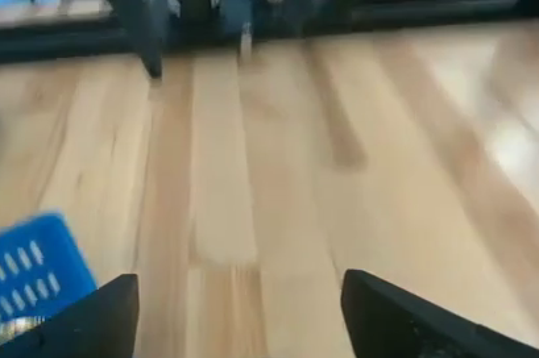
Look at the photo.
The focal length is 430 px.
The lateral correction needed for the blue tray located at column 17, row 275 is to the left.
Judging by eye, the blue tray is 23 centimeters from the camera.
